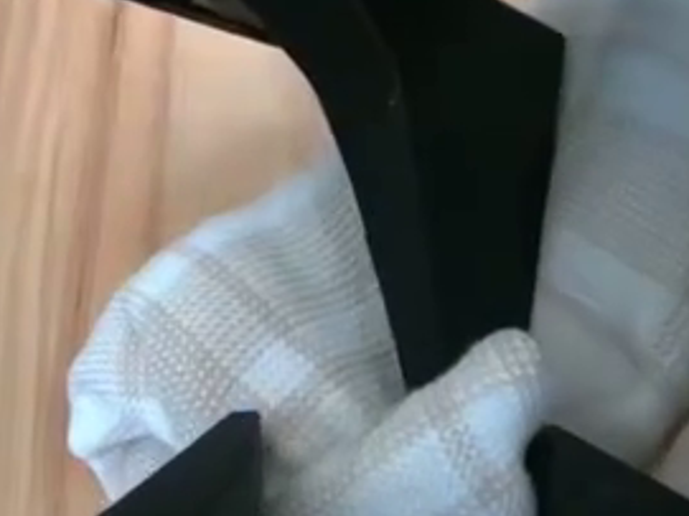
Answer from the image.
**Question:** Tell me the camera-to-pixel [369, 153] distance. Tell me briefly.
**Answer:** The depth is 10.8 cm.

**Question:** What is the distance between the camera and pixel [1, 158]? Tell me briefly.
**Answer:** Depth: 18.1 cm.

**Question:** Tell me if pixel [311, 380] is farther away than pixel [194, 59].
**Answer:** no

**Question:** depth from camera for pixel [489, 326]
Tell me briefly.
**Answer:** The camera is 11.1 cm from pixel [489, 326].

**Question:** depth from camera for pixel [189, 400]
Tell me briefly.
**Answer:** Somewhere near 11.9 cm.

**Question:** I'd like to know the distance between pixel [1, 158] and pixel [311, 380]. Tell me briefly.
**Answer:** roughly 10.5 cm

